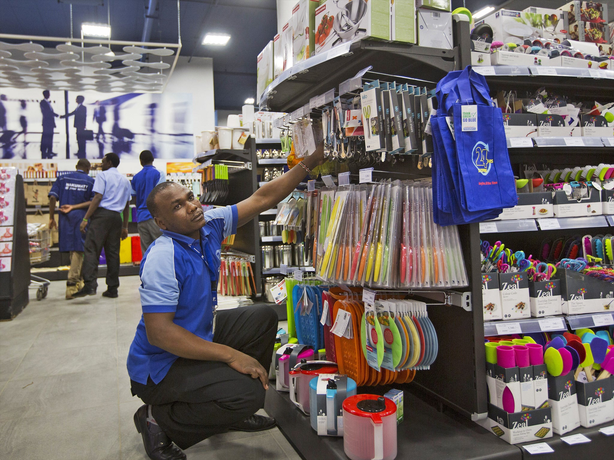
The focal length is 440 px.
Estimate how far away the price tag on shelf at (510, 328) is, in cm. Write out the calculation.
Edges: (495, 328), (520, 327)
True size ≈ 11.7 cm
Size in pixels = sqrt((520 - 495)^2 + (328 - 327)^2) = 25 px
Depth = focal length * true size / size in pixels = 440 * 11.7 / 25 = 205.9 cm
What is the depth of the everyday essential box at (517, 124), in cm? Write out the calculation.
Edges: (503, 125), (537, 125)
True size ≈ 17.9 cm
Size in pixels = 537 - 503 = 34 px
Depth = focal length * true size / size in pixels = 440 * 17.9 / 34 = 231.6 cm
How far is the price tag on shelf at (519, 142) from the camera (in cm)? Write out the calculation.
Edges: (510, 142), (532, 142)
True size ≈ 11.4 cm
Size in pixels = 532 - 510 = 22 px
Depth = focal length * true size / size in pixels = 440 * 11.4 / 22 = 228.0 cm
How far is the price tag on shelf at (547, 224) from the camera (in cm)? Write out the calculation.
Edges: (539, 224), (558, 223)
True size ≈ 10.5 cm
Size in pixels = sqrt((558 - 539)^2 + (224 - 223)^2) = 19 px
Depth = focal length * true size / size in pixels = 440 * 10.5 / 19 = 243.2 cm
